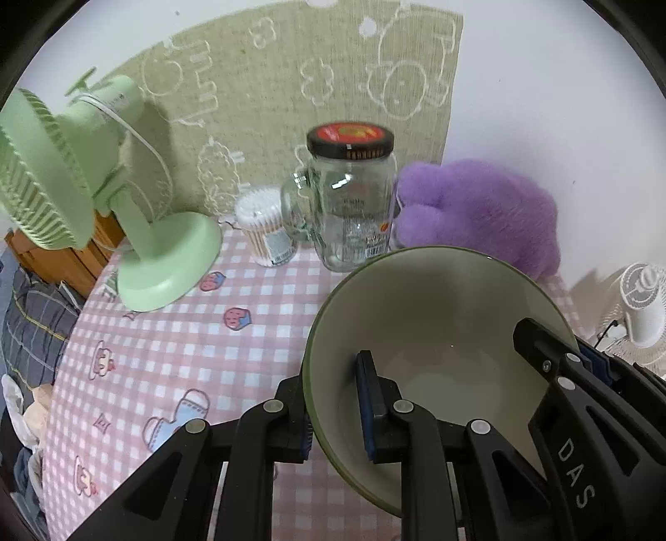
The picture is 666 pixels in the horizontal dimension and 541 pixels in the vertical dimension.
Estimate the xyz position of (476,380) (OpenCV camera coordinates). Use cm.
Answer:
(8.5, 5.4, 13.1)

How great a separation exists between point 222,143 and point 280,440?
1.061ft

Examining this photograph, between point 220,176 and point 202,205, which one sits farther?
point 202,205

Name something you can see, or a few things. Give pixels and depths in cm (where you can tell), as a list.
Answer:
- green desk fan (124, 217): 21.3 cm
- glass jar (354, 204)
- cotton-swab tub (264, 227): 23.4 cm
- pink checked tablecloth (175, 357): 21.2 cm
- pale bowl (437, 316): 13.9 cm

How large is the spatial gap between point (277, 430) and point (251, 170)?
311mm

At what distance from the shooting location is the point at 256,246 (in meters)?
0.26

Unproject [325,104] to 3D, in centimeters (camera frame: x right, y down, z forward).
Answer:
(-1.1, -20.0, 22.2)

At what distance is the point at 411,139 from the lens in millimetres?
246

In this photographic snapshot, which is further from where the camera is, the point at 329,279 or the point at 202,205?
the point at 202,205

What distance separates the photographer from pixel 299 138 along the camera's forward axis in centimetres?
25.6

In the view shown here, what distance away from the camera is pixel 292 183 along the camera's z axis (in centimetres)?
21.2

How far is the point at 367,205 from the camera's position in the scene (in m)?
0.21

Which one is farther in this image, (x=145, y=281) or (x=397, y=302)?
(x=145, y=281)

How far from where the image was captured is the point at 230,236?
1.031ft

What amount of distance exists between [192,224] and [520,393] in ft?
1.26

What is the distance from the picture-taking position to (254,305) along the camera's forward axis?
249 millimetres

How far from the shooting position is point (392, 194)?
0.21 metres

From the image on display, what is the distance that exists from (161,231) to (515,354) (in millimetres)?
414
